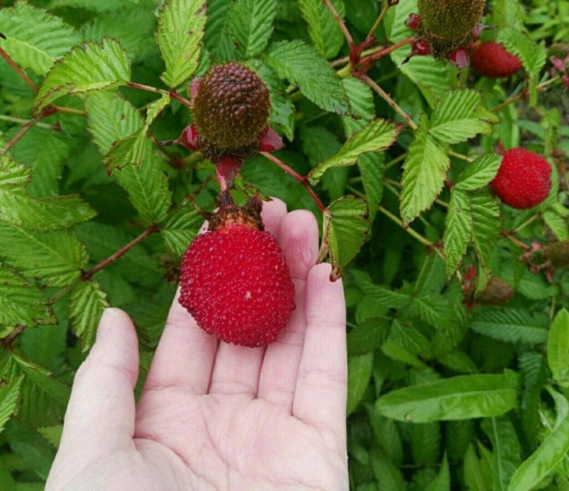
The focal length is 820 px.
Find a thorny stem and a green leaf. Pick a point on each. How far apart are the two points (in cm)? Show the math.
Thorny stem: at (296, 178), depth ≈ 27.6 cm
Green leaf: at (451, 398), depth ≈ 38.6 cm
Gap in the image plane ≈ 12.1 cm
Depth gap = 38.6 − 27.6 = 11.0 cm
Distance = √(gap in the image plane² + depth gap²) = √(12.1² + 11.0²) = 16.4 cm
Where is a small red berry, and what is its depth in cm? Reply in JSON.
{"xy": [522, 178], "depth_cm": 36.9}
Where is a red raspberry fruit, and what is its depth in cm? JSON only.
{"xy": [236, 281], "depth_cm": 28.1}
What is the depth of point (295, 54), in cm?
31.2
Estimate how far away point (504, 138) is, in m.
0.427
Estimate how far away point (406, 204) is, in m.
0.283
